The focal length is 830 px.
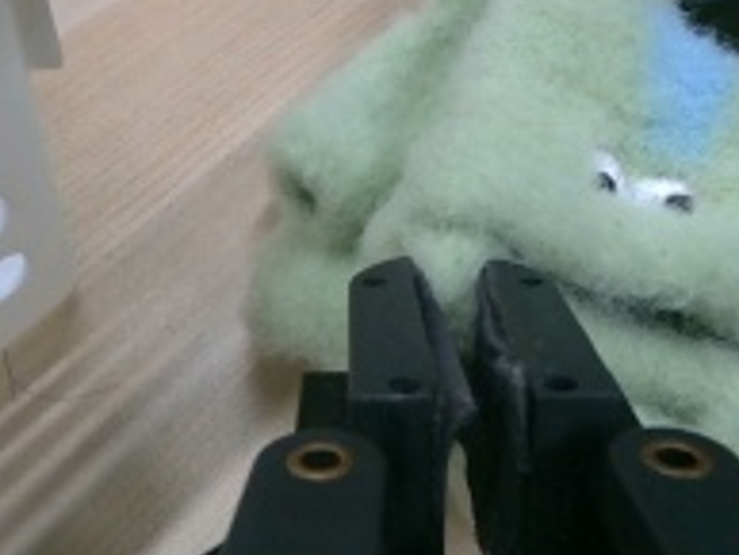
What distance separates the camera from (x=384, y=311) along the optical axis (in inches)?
3.37

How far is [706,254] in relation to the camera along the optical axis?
0.312ft

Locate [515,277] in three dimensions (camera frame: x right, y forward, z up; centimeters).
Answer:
(1.6, 9.1, 0.0)

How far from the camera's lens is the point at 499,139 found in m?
0.10

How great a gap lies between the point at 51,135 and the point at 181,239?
0.04 meters

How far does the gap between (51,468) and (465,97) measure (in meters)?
0.09

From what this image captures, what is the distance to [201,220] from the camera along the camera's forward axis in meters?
0.16

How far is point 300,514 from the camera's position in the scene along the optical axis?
0.201 ft

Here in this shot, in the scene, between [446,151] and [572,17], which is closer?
[446,151]

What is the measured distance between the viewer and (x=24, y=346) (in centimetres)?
14.3

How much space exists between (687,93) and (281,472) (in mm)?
88

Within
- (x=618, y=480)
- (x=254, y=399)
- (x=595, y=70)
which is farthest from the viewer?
(x=254, y=399)

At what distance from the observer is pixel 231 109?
0.578 feet

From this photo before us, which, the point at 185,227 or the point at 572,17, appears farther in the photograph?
the point at 185,227

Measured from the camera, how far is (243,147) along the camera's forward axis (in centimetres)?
17.1

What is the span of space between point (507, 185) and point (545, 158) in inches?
0.48

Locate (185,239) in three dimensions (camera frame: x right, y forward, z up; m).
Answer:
(-0.035, 0.158, 0.007)
